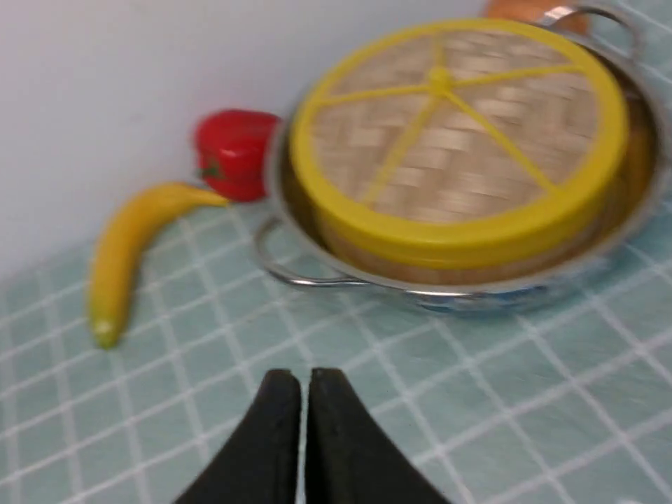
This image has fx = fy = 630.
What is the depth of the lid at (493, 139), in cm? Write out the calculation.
Actual span ≈ 20.4 cm
Edges: (295, 164), (626, 123)
Apparent span = √((626 - 295)² + (164 - 123)²) = 334 px
Distance from the camera = focal length · actual span / apparent span = 630 · 20.4 / 334 = 38.5 cm
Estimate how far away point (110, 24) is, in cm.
47.9
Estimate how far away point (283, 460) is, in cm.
8.4
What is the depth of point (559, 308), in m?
0.410
